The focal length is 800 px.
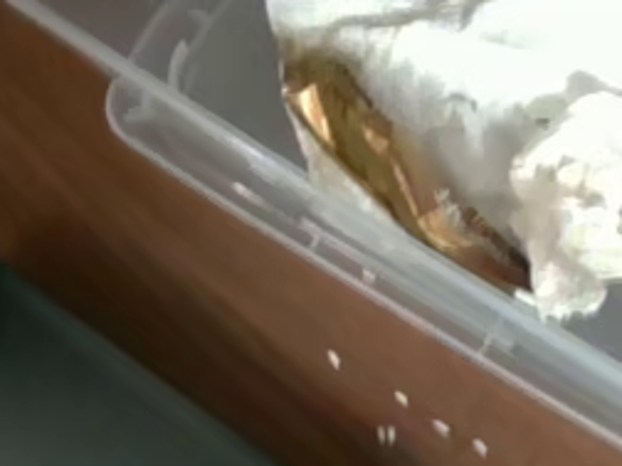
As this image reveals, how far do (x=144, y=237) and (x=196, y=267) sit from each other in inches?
1.11

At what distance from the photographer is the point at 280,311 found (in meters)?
0.350

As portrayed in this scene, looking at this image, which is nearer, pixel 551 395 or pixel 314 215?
pixel 551 395

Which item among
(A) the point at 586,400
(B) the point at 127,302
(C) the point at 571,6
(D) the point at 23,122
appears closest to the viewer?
(A) the point at 586,400

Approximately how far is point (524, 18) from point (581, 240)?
0.347 ft

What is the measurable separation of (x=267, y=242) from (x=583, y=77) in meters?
0.155

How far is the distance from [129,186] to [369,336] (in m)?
0.131

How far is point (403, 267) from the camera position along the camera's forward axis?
0.338m

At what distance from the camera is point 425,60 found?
1.155 feet

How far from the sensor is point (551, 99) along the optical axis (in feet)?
1.121

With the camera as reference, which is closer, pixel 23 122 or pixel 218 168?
pixel 218 168

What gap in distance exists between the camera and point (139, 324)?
1.178ft

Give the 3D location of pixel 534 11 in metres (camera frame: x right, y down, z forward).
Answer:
(0.097, -0.096, 0.342)

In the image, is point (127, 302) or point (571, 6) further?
point (127, 302)

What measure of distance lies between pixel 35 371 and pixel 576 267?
0.232 m

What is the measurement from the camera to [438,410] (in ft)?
1.073

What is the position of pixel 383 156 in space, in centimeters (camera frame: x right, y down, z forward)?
(3.0, -3.0, 31.8)

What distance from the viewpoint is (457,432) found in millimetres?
323

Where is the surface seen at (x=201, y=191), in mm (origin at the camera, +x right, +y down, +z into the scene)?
(-48, -18, 370)

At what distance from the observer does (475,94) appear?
34.9 cm

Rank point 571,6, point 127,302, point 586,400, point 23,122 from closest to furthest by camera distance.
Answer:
point 586,400, point 571,6, point 127,302, point 23,122

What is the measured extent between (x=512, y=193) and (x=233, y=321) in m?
0.131

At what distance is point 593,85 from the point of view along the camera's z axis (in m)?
0.336
